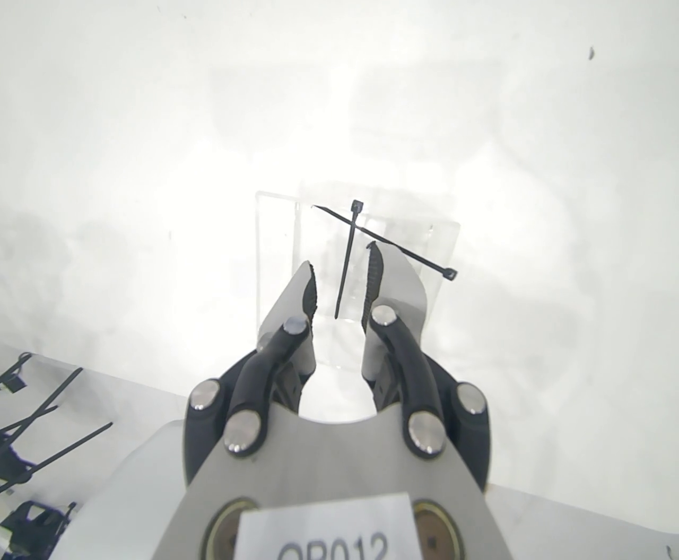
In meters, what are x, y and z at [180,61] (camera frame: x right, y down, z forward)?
(-0.094, -0.118, 0.137)

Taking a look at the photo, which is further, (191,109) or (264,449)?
(191,109)

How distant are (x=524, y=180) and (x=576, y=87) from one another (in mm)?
41

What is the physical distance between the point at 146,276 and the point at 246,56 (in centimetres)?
18.4

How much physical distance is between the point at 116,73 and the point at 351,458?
0.236 meters

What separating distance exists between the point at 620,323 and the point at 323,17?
23.3cm

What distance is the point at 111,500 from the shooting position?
329mm

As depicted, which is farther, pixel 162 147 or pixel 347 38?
pixel 162 147

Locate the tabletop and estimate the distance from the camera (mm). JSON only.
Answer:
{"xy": [160, 105], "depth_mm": 148}

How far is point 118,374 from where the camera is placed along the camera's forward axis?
0.262 metres

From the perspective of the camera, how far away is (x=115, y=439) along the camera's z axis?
1804 millimetres

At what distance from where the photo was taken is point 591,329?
0.144m

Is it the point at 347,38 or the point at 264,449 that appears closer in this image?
the point at 264,449

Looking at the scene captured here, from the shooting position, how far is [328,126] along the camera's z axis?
0.439ft

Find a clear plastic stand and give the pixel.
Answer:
(261, 253)

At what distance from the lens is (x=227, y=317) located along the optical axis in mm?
199

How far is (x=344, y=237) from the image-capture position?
15.5 centimetres

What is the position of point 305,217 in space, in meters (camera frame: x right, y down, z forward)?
(-0.024, -0.031, 0.155)

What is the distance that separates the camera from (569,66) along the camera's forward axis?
106 mm
